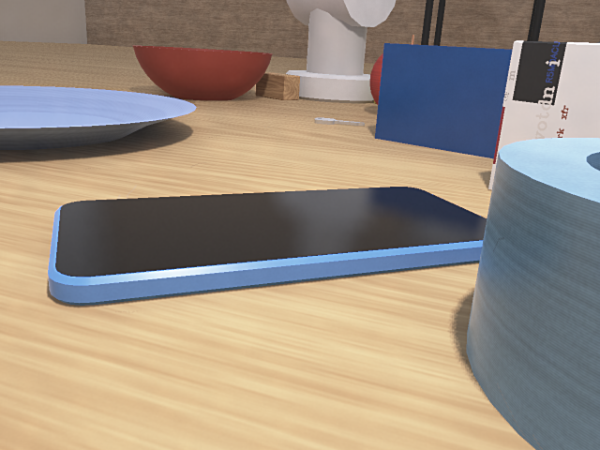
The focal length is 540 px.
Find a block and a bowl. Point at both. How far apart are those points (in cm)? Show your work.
Block: at (278, 86), depth: about 71.1 cm
Bowl: at (202, 71), depth: about 60.3 cm
Offset across the image: about 8.1 cm
Depth offset = 71.1 - 60.3 = 10.8 cm
Distance = sqrt(offset across the image^2 + depth offset^2) = sqrt(8.1^2 + 10.8^2) = 13.5 cm
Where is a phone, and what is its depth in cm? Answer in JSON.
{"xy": [250, 241], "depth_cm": 17.3}
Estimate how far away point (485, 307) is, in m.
0.12
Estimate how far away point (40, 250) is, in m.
0.18
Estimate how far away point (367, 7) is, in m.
0.70
